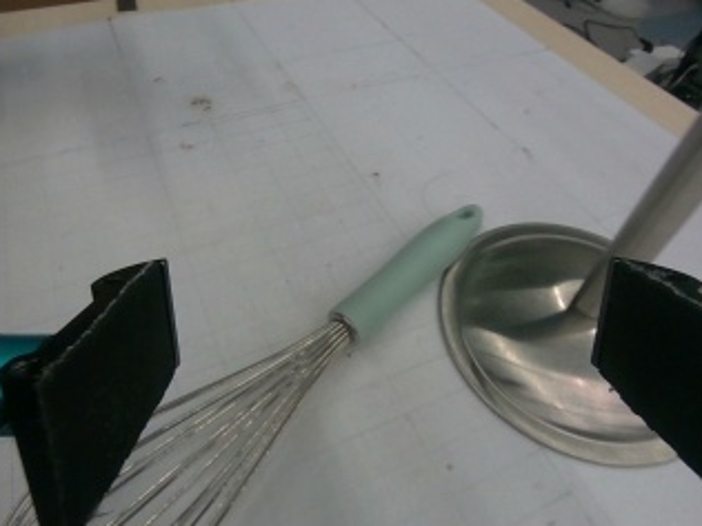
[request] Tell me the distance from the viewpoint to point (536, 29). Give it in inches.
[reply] It's about 19.5 inches away.
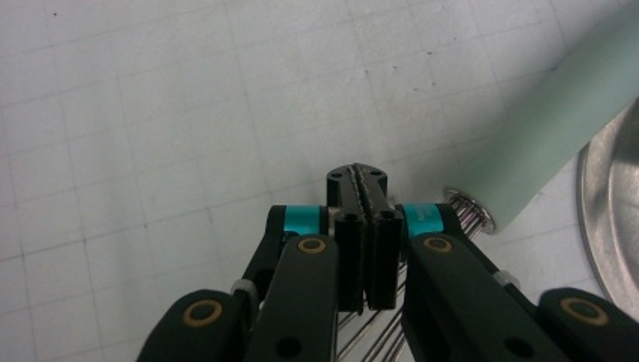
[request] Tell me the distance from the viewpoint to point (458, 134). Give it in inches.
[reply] It's about 4.7 inches away.
